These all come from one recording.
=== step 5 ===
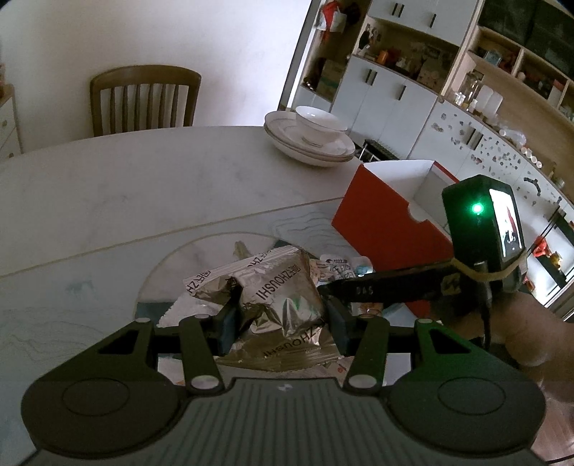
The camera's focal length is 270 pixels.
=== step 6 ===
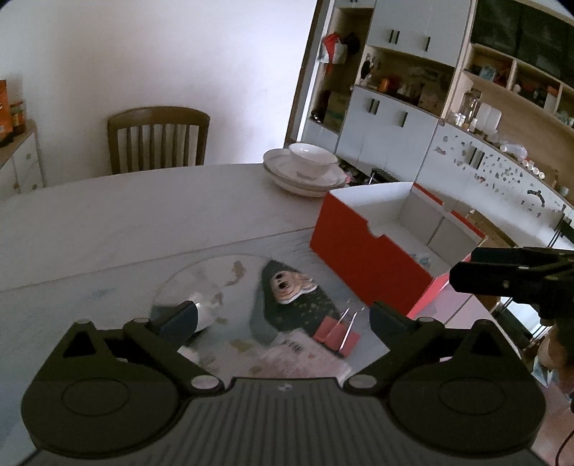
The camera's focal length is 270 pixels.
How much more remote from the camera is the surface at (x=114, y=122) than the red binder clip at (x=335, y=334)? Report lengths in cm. 55.6 cm farther.
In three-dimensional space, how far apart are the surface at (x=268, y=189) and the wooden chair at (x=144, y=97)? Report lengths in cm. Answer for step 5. About 86.5 cm, straight-line.
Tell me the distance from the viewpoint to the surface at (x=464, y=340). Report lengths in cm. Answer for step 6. Roughly 6.9 cm from the viewpoint.
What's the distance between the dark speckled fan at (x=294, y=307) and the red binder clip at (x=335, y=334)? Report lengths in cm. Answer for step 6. Somewhere around 7.0 cm.
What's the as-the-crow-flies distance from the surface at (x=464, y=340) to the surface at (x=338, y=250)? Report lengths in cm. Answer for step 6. Around 34.1 cm.
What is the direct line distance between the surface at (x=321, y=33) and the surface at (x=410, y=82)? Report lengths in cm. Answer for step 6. I'd say 118.6 cm.
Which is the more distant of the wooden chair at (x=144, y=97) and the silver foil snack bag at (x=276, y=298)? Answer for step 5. The wooden chair is the farther one.
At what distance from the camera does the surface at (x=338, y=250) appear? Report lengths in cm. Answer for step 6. It's about 40.9 cm away.
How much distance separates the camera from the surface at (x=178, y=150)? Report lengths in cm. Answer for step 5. The camera is 43.8 cm from the surface at (x=178, y=150).
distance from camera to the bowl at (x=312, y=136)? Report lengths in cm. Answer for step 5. Estimated at 50.8 cm.
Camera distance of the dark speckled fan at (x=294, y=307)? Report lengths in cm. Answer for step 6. Approximately 35.4 cm.
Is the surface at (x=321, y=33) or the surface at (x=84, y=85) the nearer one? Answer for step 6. the surface at (x=84, y=85)
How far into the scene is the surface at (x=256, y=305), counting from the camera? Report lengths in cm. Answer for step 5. The camera is 13.0 cm from the surface at (x=256, y=305).
